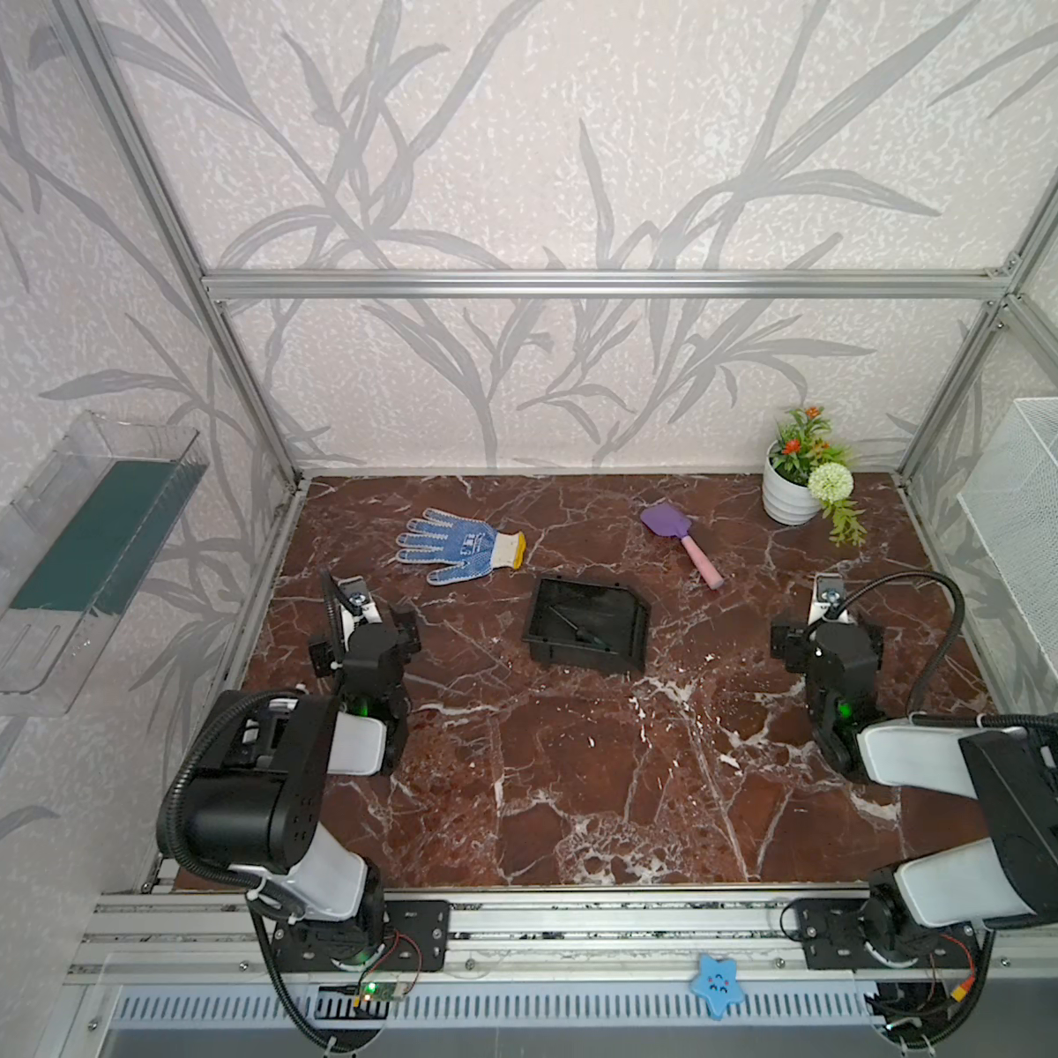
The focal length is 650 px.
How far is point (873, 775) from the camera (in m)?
0.66
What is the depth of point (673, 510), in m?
1.18
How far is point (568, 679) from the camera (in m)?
0.97
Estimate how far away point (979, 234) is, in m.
0.93
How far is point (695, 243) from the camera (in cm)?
94.5
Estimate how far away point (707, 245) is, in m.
0.95
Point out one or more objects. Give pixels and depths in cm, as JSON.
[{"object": "potted artificial flower plant", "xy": [810, 475], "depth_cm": 103.7}, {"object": "blue white work glove", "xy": [465, 549], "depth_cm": 111.7}, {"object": "purple pink toy spatula", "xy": [661, 517], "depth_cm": 116.9}]
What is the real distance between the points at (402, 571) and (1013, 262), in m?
1.04
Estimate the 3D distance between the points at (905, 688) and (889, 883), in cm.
36.1
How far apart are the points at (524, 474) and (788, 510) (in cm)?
48.5
